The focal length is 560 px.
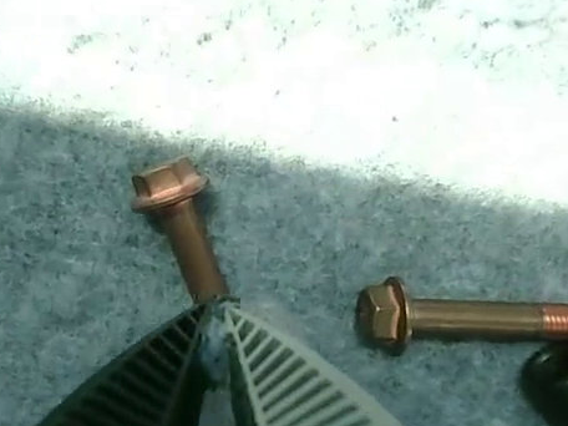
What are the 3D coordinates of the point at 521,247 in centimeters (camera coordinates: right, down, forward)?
(6.5, 1.0, 16.1)

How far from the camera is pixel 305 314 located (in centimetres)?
15.7

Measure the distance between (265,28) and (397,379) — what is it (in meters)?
0.103

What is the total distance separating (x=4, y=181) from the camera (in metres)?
0.145

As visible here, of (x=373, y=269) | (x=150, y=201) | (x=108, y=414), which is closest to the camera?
(x=108, y=414)

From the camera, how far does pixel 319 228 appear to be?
15.5 cm

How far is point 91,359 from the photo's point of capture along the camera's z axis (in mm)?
152

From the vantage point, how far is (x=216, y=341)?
11.7cm

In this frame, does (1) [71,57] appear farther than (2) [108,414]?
Yes

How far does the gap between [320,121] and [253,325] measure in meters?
0.060

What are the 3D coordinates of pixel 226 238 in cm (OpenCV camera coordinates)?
(-1.6, 0.7, 15.3)

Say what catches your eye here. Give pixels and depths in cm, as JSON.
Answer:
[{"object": "copper bolt", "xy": [181, 228], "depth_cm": 14.1}]

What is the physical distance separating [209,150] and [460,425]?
107 millimetres

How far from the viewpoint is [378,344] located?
0.160 meters

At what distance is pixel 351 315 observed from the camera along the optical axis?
6.24 inches

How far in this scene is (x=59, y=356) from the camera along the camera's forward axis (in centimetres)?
15.1

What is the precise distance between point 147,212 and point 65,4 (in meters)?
0.057

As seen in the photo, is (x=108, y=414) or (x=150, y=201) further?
(x=150, y=201)
